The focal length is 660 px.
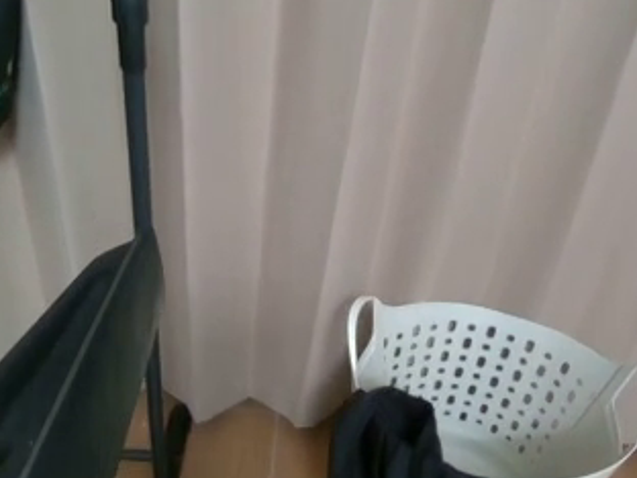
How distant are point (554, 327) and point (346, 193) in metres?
0.470

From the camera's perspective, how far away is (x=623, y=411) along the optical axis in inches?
41.79

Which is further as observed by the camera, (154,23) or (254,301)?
(254,301)

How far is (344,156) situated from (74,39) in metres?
0.382

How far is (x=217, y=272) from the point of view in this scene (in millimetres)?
1099

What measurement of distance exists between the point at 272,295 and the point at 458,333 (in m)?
0.339

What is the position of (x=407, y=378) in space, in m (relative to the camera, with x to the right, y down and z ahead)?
(0.165, 0.257, 1.207)

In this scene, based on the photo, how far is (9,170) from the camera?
103.3cm

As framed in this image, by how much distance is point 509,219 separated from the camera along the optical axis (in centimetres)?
106.9

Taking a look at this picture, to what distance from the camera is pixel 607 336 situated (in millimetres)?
1159

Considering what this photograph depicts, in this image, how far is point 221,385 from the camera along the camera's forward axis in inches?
49.43

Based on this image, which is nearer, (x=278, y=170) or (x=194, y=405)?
(x=278, y=170)

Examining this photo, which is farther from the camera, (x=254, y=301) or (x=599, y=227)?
(x=254, y=301)

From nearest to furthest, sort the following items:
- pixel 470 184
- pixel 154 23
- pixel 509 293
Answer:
pixel 154 23, pixel 470 184, pixel 509 293

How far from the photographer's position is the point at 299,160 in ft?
3.315

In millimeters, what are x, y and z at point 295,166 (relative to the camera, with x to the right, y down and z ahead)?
(-33, -108, 1022)

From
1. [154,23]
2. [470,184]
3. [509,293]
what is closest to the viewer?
[154,23]

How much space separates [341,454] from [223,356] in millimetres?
367

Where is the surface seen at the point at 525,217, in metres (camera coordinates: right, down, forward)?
(0.334, -0.034, 1.060)

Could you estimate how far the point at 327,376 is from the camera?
1.232m

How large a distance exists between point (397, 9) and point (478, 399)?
0.734 m

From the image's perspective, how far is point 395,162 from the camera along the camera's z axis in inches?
40.06

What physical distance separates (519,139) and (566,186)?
0.107m
